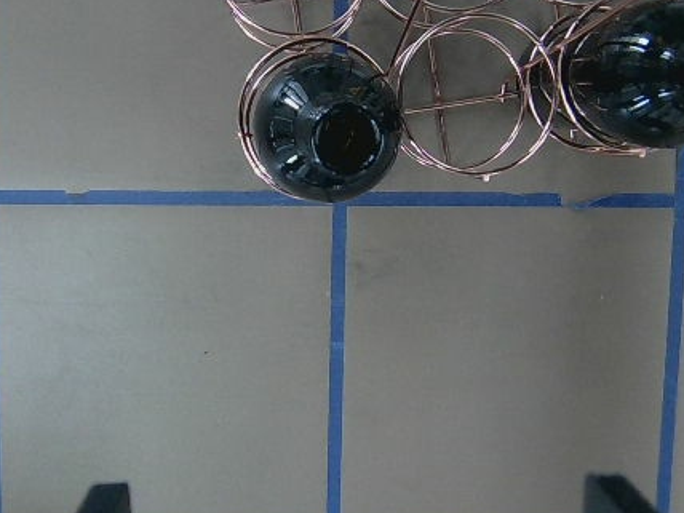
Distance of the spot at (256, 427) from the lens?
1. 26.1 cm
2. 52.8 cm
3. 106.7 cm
2
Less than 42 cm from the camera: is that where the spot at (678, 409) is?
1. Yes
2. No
2
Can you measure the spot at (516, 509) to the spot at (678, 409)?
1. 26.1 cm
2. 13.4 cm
2
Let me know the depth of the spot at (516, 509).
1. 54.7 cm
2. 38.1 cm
1
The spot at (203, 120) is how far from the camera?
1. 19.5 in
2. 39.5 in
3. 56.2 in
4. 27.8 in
1
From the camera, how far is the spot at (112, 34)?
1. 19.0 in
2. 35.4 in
1
